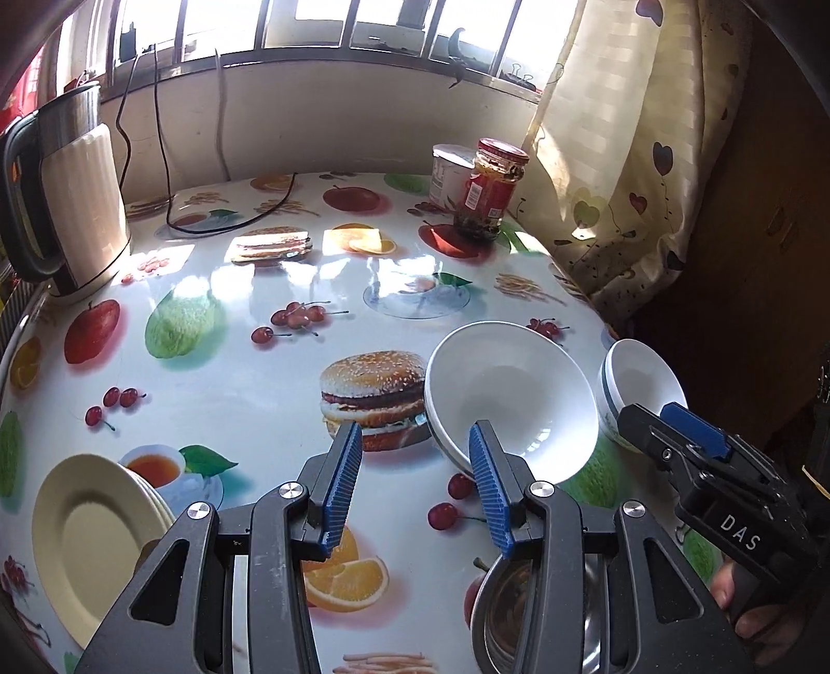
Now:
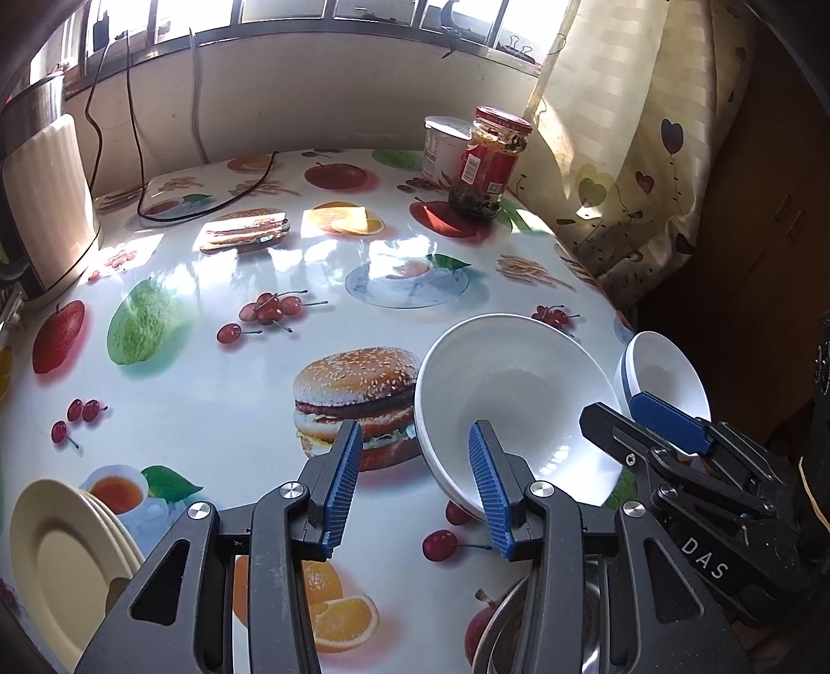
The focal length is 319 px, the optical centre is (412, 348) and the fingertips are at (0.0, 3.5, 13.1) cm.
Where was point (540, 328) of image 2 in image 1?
[533, 337]
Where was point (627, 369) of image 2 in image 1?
[607, 373]
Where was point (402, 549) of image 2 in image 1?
[410, 518]
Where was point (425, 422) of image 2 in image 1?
[435, 409]
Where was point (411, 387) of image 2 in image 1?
[419, 384]
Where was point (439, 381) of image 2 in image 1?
[445, 378]
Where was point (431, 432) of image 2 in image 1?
[439, 416]
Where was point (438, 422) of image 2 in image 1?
[444, 410]
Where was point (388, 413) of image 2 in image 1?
[400, 405]
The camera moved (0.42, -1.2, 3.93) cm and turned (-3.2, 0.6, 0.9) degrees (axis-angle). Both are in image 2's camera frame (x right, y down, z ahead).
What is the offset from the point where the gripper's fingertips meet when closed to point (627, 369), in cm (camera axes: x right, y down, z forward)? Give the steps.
Match in image 1: (607, 373)
Lens distortion: too large to triangulate
Depth ≈ 18.5 cm
Right of the camera ≈ 15.0 cm
Down from the camera ≈ 1.5 cm
From the fingertips = (right, down, depth) - fingertips = (15.0, 1.5, 18.5) - (0.0, 3.5, 13.1) = (15.0, -2.0, 5.4) cm
Between the fingers? no
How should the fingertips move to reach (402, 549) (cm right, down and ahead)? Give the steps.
Match in image 1: (410, 518)
Lens distortion: too large to triangulate
Depth ≈ 14.8 cm
Right of the camera ≈ -0.6 cm
Down from the camera ≈ 10.9 cm
From the fingertips = (right, down, depth) - fingertips = (-0.6, 10.9, 14.8) - (0.0, 3.5, 13.1) = (-0.6, 7.4, 1.7) cm
Between the fingers? no
